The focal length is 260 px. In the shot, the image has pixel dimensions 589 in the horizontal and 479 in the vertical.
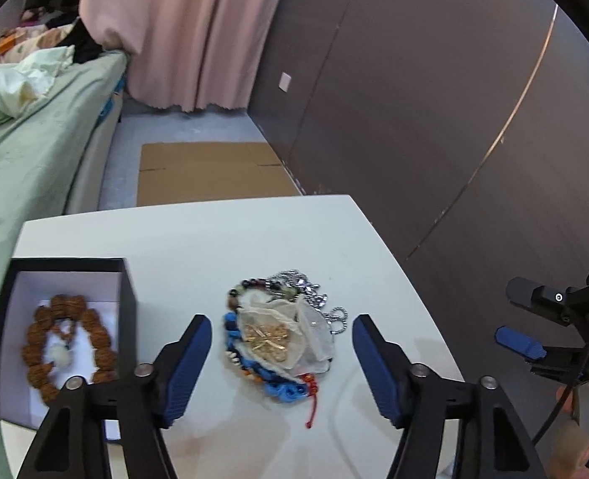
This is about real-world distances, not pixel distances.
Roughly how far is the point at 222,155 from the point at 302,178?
1.338ft

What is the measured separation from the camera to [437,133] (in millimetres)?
549

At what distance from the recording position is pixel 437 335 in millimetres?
250

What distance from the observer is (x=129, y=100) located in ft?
3.811

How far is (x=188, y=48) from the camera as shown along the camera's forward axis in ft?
3.363

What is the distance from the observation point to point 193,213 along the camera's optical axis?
266mm

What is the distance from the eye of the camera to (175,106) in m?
1.412

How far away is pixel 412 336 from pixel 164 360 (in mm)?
249

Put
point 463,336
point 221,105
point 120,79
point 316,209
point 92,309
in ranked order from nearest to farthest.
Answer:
point 92,309 → point 316,209 → point 463,336 → point 120,79 → point 221,105

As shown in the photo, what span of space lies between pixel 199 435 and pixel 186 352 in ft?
0.364

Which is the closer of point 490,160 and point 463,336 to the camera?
point 490,160

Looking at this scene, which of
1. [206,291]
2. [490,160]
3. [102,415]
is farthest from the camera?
[490,160]

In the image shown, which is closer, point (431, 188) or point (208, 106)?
point (431, 188)

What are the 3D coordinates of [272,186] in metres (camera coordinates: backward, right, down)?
(-1.114, -0.093, -0.234)

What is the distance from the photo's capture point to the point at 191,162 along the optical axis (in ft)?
3.507

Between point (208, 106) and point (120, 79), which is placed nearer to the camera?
point (120, 79)

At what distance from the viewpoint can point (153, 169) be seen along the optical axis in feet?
3.155

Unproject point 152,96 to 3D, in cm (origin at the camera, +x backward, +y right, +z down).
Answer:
(-119.5, -82.4, -86.7)

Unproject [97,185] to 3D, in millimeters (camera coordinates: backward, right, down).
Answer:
(-625, -614, -178)

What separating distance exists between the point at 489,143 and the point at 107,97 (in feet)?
3.836

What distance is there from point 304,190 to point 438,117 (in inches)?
26.59

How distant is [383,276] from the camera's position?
11.36 inches

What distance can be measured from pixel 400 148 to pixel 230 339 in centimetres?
68.4
